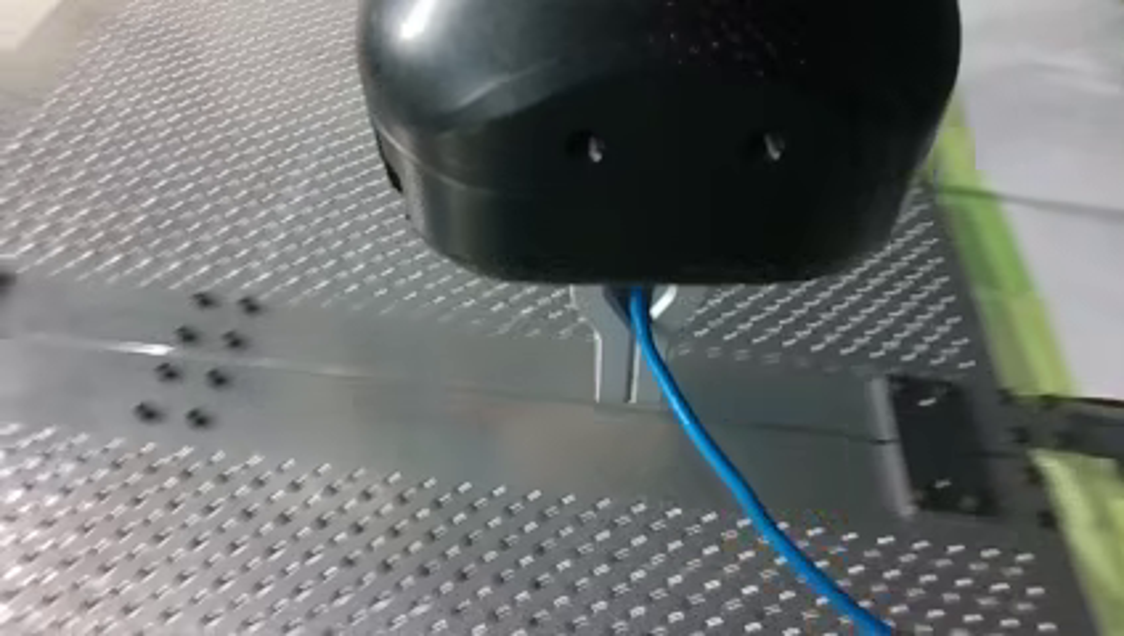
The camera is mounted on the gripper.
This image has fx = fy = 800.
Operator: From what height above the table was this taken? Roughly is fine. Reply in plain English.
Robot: The lens's height over the table is 407 mm.
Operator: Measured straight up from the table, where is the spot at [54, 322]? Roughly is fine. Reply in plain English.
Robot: Measured up from the table, the spot at [54, 322] is at 0 mm.
